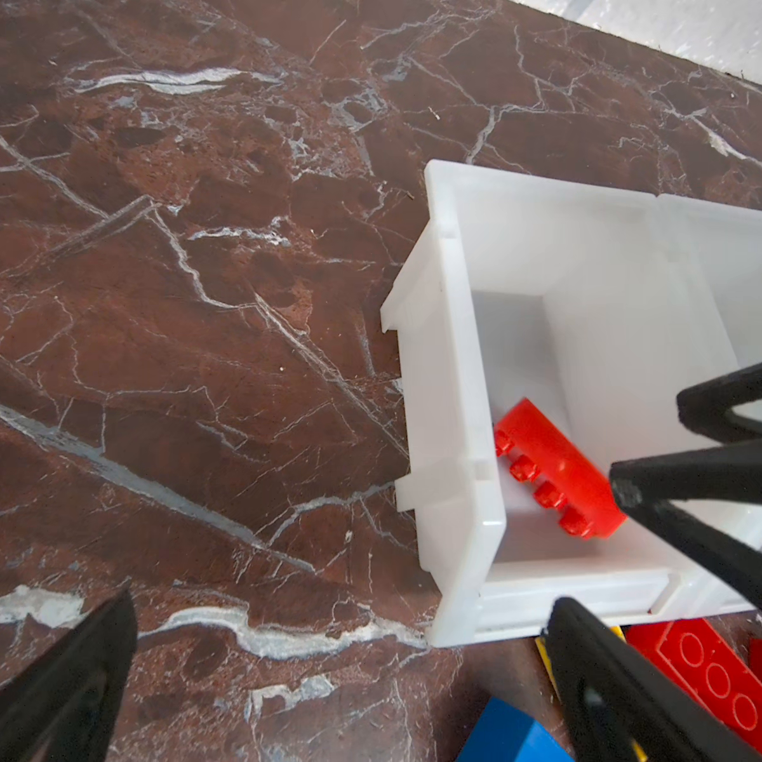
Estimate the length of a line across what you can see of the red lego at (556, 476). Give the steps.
Real size ≈ 3.0 cm
Edge pixels: (534, 498), (581, 453)
Size in the image = sqrt((581 - 534)^2 + (498 - 453)^2) = 65 px
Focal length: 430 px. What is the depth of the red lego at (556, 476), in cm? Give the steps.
Distance from the camera = focal length * real size / size in the image = 430 * 3.0 / 65 = 19.8 cm
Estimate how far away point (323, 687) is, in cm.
18.1
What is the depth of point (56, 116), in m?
0.243
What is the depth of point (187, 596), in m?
0.181
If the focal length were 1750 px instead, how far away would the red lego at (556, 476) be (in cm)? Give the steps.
Distance from the camera = focal length * real size / size in the image = 1750 * 3.0 / 65 = 80.8 cm
